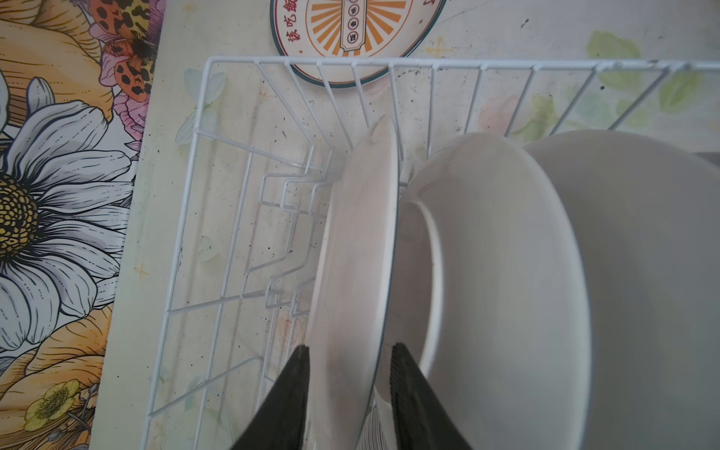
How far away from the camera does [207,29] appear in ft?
1.175

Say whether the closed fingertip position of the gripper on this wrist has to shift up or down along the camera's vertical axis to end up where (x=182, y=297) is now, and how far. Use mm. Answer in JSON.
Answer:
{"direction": "down", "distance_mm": 57}

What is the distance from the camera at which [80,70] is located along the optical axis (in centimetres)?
33.8

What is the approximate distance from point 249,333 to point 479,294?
0.307m

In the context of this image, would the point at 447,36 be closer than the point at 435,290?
No

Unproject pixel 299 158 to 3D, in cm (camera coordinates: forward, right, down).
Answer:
(30.2, -6.1, -6.4)

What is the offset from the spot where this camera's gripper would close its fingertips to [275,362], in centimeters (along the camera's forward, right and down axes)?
(21.1, -9.0, 11.3)

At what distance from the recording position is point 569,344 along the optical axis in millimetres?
69

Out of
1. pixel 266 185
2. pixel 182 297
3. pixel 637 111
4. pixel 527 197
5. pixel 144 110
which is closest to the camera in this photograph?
pixel 527 197

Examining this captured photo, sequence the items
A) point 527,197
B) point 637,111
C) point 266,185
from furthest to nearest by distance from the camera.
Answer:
point 266,185 > point 637,111 > point 527,197

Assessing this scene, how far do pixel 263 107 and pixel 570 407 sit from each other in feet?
1.158

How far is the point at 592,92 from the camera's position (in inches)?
8.34

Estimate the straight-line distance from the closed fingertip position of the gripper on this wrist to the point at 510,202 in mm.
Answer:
83

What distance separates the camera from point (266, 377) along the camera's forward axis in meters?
0.306

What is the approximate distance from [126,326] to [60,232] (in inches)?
6.15

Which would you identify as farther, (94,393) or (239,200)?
(94,393)

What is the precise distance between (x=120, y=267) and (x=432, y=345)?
1.645 feet

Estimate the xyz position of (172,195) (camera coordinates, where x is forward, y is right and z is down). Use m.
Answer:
(0.370, -0.261, -0.028)

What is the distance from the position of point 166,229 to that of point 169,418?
0.829 feet

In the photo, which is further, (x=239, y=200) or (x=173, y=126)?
(x=173, y=126)

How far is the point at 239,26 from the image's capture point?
1.110ft

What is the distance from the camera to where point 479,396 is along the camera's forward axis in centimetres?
8.5

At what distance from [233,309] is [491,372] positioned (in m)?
0.323

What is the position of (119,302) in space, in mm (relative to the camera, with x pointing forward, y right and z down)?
(403, -369, 129)

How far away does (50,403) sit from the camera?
385mm

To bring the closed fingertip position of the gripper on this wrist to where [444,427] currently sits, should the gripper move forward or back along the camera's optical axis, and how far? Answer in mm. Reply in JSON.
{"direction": "back", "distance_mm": 34}

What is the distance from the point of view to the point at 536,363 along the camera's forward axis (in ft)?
0.240
